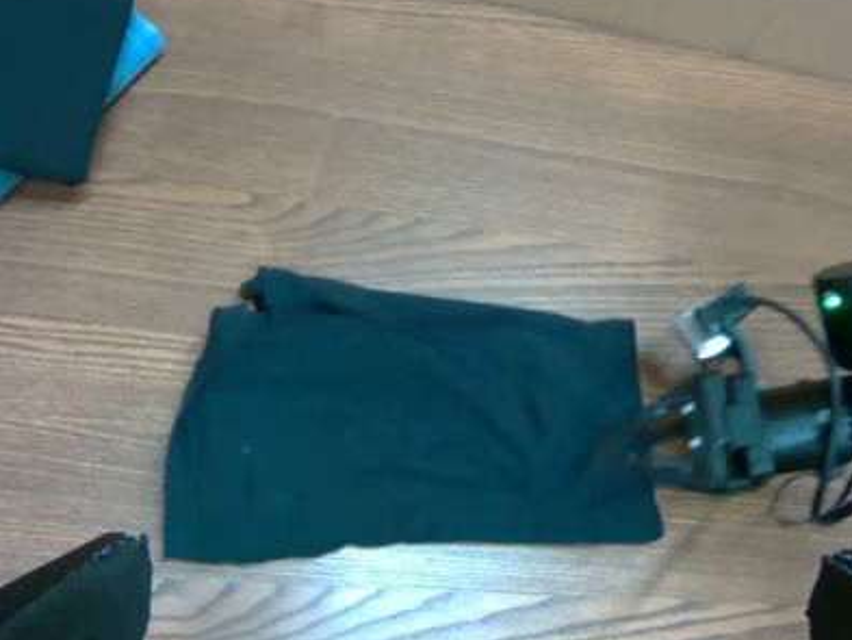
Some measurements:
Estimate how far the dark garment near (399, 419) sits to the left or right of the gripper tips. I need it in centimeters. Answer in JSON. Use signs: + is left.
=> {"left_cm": 6.1}
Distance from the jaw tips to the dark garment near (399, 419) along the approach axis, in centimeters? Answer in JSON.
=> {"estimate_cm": 34.6}
